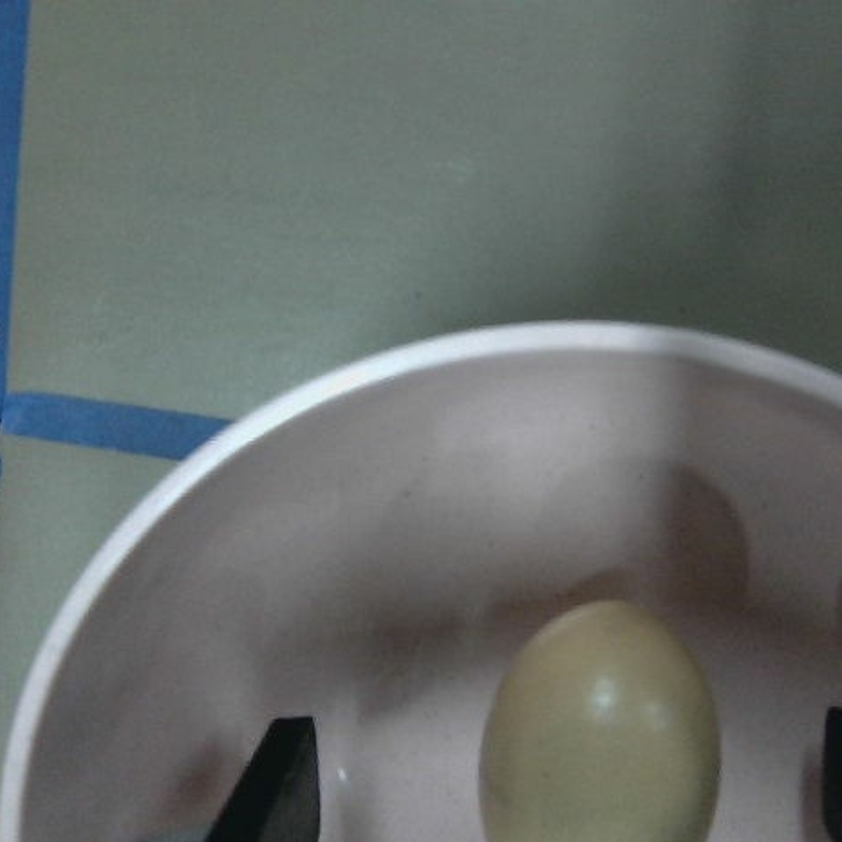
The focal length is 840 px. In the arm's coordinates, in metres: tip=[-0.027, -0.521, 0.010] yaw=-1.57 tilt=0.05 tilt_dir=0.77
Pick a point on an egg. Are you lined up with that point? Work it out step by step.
Egg: at (598, 738)
Going straight down, the gripper lands at: (564, 737)
Offset right in the picture ≈ 0.005 m
Offset up in the picture ≈ 0.009 m
Picture right, in the arm's axes = (cos(yaw), sin(yaw)) = (cos(-1.57), sin(-1.57)) = (0.001, -1.000)
Picture up, in the arm's axes = (-sin(yaw), cos(yaw)) = (1.000, 0.001)
Move = offset right * picture right + offset up * picture up = 0.005 * (0.001, -1.000) + 0.009 * (1.000, 0.001) = (0.009, -0.005) m
Target = tip + move = (-0.027, -0.521) + (0.009, -0.005) = (-0.018, -0.526) m
Distance to move = sqrt(0.009^2 + (-0.005)^2) = 0.010 m
Lined up (within 0.02 m)? 0.010 < 0.02, so yes
